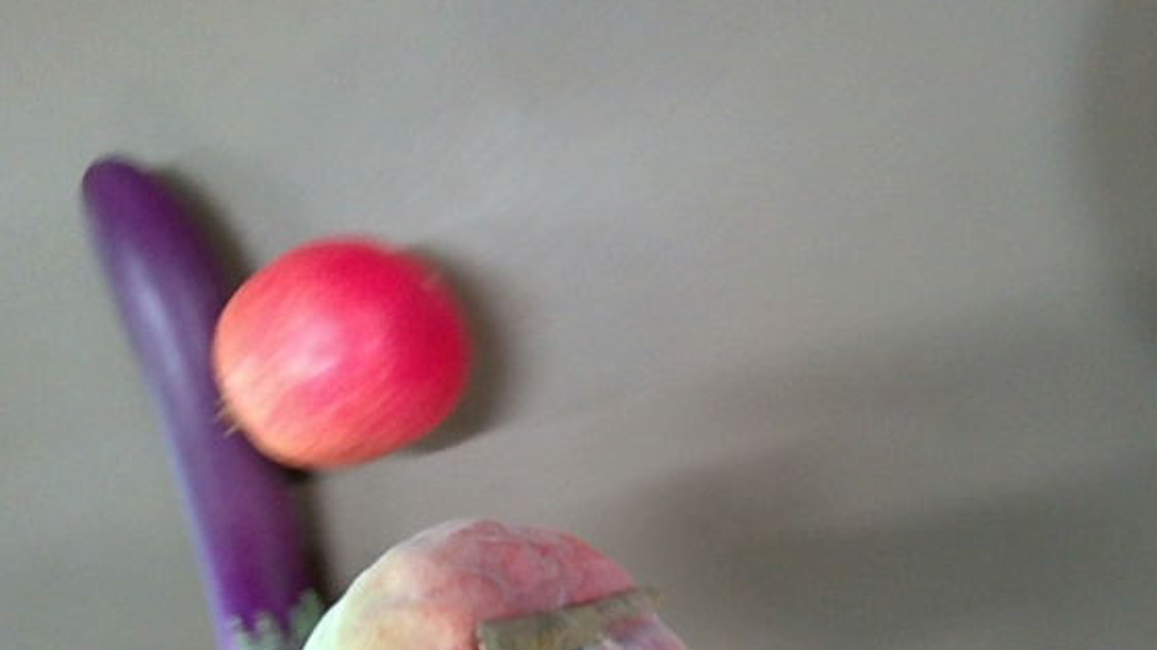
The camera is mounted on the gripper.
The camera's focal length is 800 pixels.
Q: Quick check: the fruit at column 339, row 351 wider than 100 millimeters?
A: Nope
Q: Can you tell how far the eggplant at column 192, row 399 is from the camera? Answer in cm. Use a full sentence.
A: The z-distance from the camera to the eggplant at column 192, row 399 is 28.4 centimeters.
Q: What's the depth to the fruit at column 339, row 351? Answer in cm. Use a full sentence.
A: From the viewpoint of this photo, the fruit at column 339, row 351 is 23.6 centimeters away.
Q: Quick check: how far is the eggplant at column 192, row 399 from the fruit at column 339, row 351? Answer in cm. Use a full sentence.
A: The vector from the eggplant at column 192, row 399 to the fruit at column 339, row 351 has a length of 8.3 centimeters.
